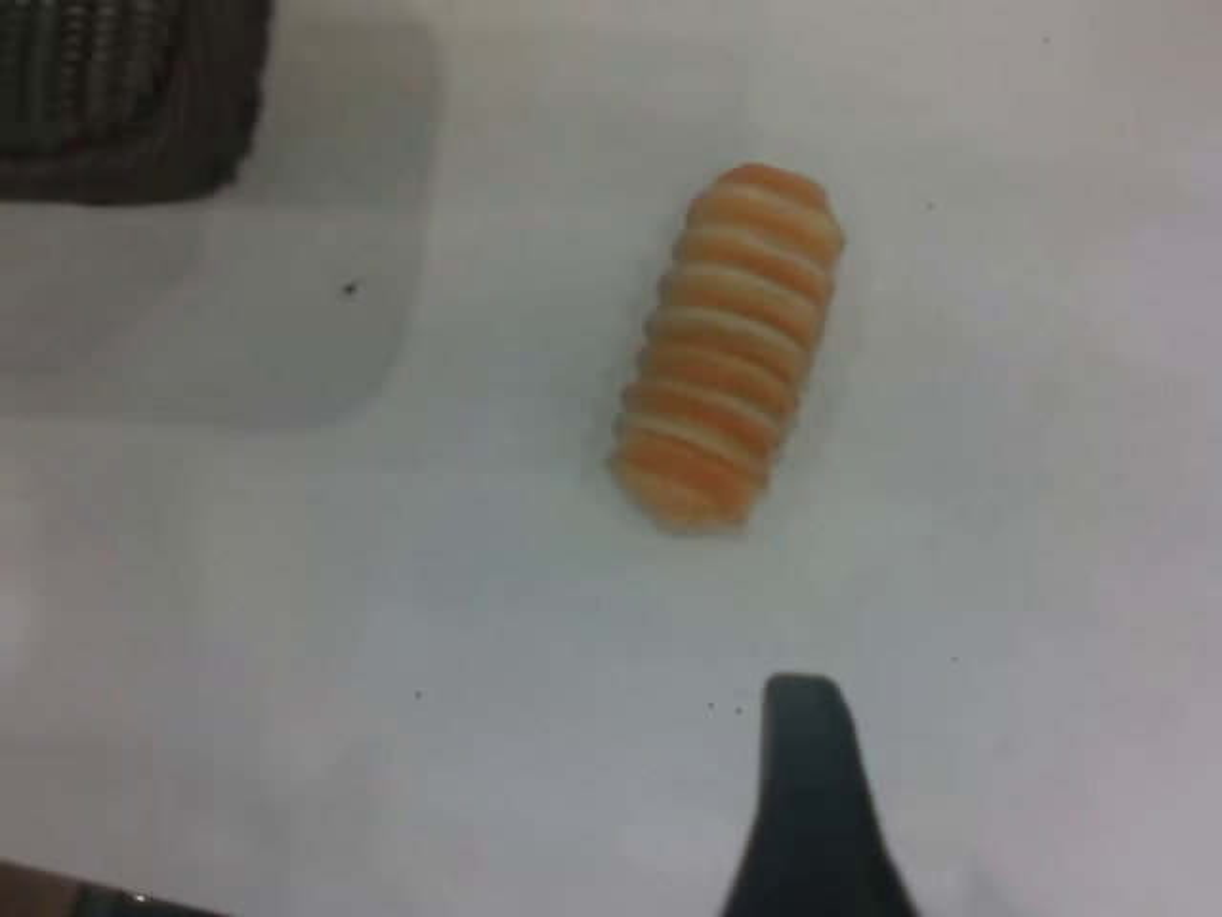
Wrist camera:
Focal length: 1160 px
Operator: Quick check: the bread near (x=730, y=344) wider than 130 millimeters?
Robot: no
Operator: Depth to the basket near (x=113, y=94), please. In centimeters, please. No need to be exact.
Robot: 47 centimeters
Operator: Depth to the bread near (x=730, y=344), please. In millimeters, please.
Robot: 418 millimeters
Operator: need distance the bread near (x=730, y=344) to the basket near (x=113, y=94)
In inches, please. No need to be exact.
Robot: 11 inches
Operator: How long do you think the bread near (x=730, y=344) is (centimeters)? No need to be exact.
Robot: 14 centimeters
